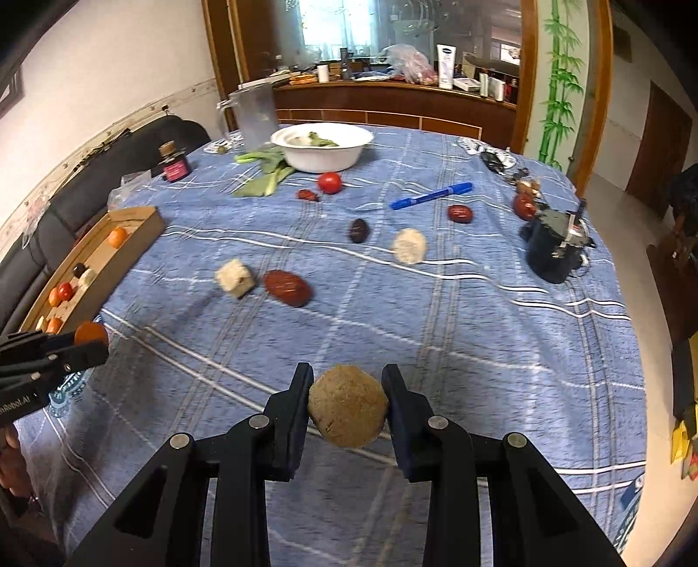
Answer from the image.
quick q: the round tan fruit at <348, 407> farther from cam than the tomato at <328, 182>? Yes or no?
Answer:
no
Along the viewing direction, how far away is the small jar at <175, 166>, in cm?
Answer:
~42.7 cm
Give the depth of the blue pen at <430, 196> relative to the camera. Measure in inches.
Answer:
~12.0 in
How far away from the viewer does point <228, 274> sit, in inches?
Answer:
~8.4 in
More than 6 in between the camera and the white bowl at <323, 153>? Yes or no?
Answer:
yes
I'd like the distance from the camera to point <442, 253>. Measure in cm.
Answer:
~23.9 cm
